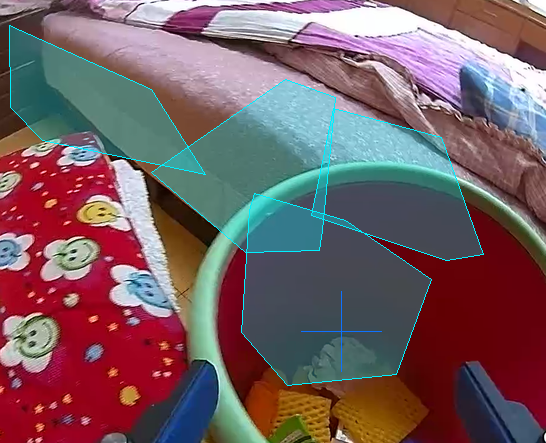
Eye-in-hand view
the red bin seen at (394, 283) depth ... 31.2 centimeters.
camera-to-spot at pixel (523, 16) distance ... 188.6 centimeters.
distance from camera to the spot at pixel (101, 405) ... 13.7 centimeters.
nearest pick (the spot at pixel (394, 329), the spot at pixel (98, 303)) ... The spot at pixel (98, 303).
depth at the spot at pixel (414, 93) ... 58.8 centimeters.
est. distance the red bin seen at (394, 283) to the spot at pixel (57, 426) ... 27.9 centimeters.
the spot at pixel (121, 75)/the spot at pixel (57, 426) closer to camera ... The spot at pixel (57, 426).
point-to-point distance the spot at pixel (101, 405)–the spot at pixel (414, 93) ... 62.8 centimeters.
